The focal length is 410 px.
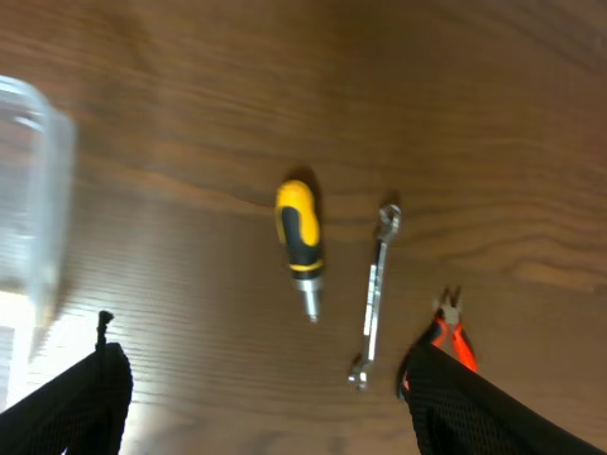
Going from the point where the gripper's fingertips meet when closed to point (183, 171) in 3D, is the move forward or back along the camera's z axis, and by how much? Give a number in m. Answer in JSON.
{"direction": "forward", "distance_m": 0.204}

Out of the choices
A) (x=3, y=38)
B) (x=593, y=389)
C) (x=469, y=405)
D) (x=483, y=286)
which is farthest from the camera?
(x=593, y=389)

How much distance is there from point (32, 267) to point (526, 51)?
42.8cm

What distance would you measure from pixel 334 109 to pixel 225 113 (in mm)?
84

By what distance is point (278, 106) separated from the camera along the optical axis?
1.014ft

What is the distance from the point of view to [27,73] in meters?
0.258

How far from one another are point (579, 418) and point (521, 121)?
1.069ft

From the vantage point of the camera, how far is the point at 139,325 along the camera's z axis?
31.2cm

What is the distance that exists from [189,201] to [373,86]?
169 mm

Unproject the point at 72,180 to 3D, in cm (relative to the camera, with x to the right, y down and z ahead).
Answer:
(-16.5, -3.4, 27.8)

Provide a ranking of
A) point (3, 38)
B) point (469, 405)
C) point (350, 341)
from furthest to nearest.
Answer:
point (350, 341)
point (3, 38)
point (469, 405)

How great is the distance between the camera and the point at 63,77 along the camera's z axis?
0.868ft

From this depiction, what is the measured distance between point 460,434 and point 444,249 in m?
0.313

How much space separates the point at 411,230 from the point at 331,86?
138 mm

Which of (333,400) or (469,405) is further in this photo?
(333,400)

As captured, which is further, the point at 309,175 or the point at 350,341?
the point at 350,341

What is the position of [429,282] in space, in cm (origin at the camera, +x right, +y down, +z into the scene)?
(11.0, 4.9, 37.6)

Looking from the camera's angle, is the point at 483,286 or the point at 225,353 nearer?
the point at 225,353

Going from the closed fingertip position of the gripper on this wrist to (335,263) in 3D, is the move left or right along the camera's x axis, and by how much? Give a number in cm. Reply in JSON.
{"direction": "right", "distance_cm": 3.5}

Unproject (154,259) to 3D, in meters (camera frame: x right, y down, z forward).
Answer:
(-0.114, 0.025, 0.305)

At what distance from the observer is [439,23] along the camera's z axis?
0.331m

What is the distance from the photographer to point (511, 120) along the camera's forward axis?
1.201ft

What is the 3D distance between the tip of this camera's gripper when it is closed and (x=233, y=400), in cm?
28.1

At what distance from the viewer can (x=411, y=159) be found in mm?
348

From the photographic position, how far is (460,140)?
35.7 cm

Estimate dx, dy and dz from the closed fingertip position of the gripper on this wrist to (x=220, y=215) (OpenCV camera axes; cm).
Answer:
(-5.5, -4.4, 21.8)

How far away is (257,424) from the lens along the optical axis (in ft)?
1.172
